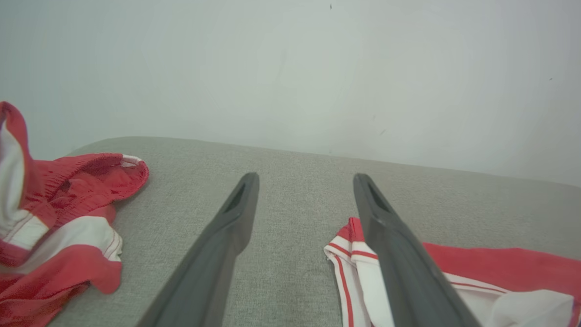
Is it more than 94 cm from the camera to the spot at (424, 138)?
=> No
The spot at (39, 36) is how far from the spot at (206, 98) (cm)? Number only.
=> 36.6
Could you estimate how far the spot at (476, 204) is from the camera (cm)? Number only.
=> 32.1
camera to the spot at (74, 6) distance pls
Measure in cm. Number only.
=> 46.5
Need depth of the spot at (206, 98) from the camera. Measure in cm. Number only.
=> 55.1
